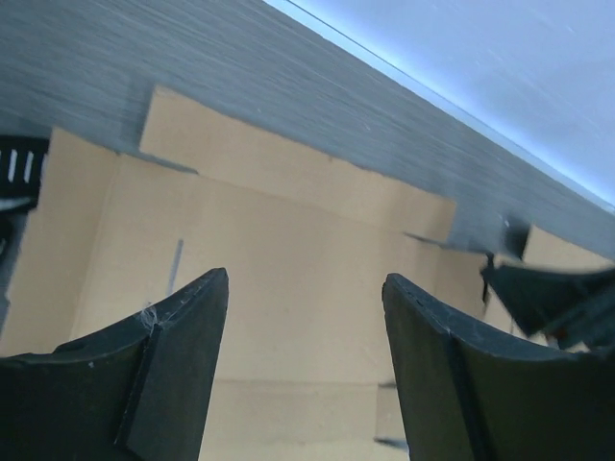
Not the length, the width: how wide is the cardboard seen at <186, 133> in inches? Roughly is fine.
2in.
